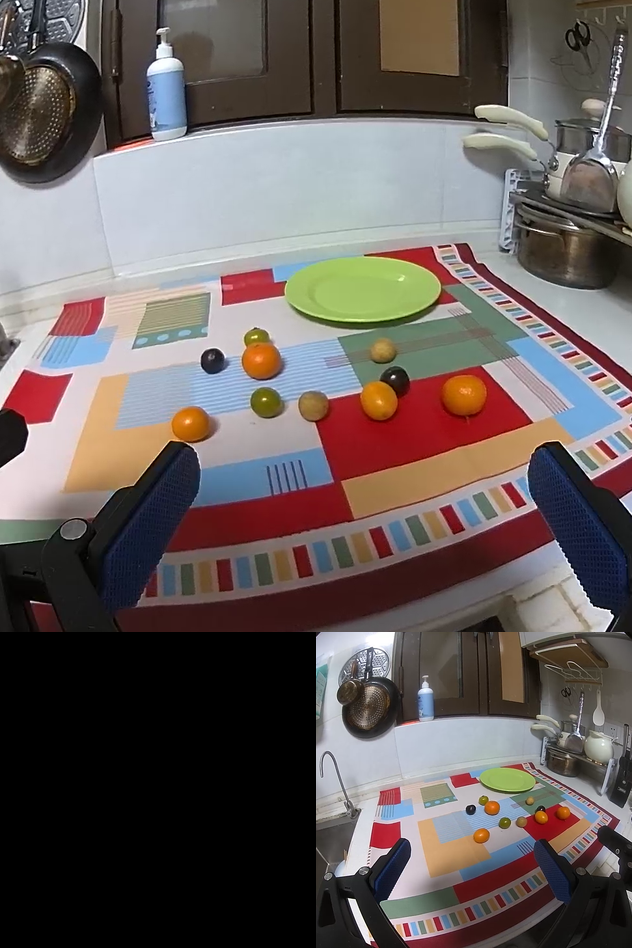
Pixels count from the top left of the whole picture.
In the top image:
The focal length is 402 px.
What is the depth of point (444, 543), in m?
0.238
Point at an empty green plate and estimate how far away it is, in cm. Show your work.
Position in the image: (362, 289)
Endpoints: (284, 292), (440, 292)
Apparent size = 440 − 284 = 156 px
Actual size ≈ 21.7 cm
Depth = focal length × actual size / apparent size = 402 × 21.7 / 156 = 55.9 cm
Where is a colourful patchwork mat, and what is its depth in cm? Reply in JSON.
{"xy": [423, 463], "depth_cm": 30.5}
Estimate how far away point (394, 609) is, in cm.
19.7
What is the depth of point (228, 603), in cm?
19.6
